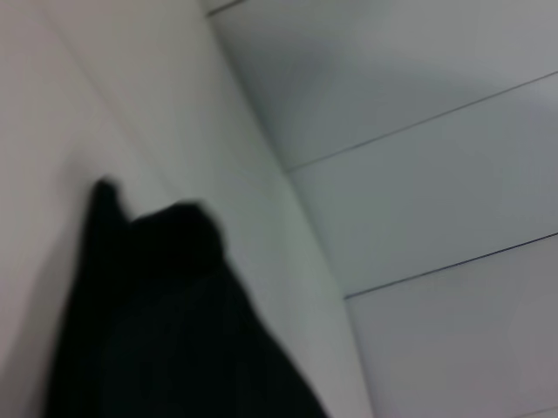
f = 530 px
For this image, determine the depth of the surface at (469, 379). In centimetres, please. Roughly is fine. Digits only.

102

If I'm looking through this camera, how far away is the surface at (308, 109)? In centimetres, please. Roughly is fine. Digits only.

100

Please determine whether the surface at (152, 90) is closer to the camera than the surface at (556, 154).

yes

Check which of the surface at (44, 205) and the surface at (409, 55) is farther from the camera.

surface at (409, 55)

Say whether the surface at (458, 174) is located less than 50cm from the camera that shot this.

no

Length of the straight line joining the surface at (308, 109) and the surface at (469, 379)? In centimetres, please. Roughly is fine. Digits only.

60

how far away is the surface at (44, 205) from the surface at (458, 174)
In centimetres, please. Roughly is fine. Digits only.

96

